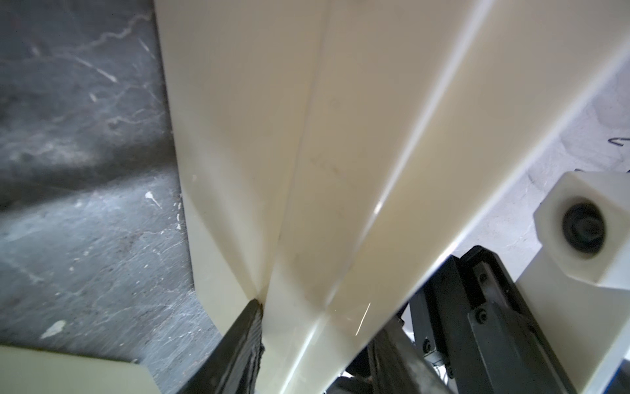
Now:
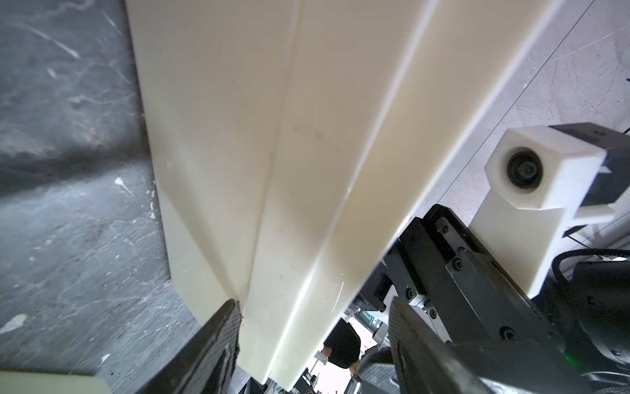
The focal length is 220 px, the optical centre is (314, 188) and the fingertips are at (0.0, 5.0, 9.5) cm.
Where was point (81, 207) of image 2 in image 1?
[115, 220]
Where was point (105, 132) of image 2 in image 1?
[138, 149]
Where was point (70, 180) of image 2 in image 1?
[106, 195]
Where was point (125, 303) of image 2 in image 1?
[152, 311]
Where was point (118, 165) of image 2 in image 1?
[149, 180]
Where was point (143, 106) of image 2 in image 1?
[172, 123]
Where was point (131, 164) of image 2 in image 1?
[160, 178]
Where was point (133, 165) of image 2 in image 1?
[162, 180]
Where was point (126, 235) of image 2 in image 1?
[154, 245]
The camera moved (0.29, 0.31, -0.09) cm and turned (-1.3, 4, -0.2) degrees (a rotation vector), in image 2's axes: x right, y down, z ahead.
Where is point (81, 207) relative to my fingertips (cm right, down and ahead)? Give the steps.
Match in image 1: (115, 220)
Lens distortion: small
Corrected for the turn = (115, 220) rotated by (1.3, -4, 0.2) degrees = (86, 216)
Shift in y = 216 − 207 = 9 px, too small to triangulate
Depth by eye ≈ 8.4 cm
Right of the camera = (x − centre x) × depth ÷ focal length = (81 − 314) × 8.4 ÷ 220 = -8.9 cm
Down from the camera = (y − centre y) × depth ÷ focal length = (207 − 188) × 8.4 ÷ 220 = 0.7 cm
Offset = (right, down, depth) − fingertips = (-8.9, 0.7, 8.4) − (0.0, 5.0, 9.5) = (-8.9, -4.3, -1.1) cm
Would the fingertips close on that exact spot? no
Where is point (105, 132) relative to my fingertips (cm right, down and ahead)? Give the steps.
Match in image 1: (138, 149)
Lens distortion: small
Corrected for the turn = (138, 149) rotated by (1.3, -4, 0.2) degrees = (111, 141)
Shift in y = 141 − 132 = 9 px, too small to triangulate
Depth by eye ≈ 7.8 cm
Right of the camera = (x − centre x) × depth ÷ focal length = (105 − 314) × 7.8 ÷ 220 = -7.4 cm
Down from the camera = (y − centre y) × depth ÷ focal length = (132 − 188) × 7.8 ÷ 220 = -2.0 cm
Offset = (right, down, depth) − fingertips = (-7.4, -2.0, 7.8) − (0.0, 5.0, 9.5) = (-7.4, -7.0, -1.7) cm
Would the fingertips close on that exact spot? no
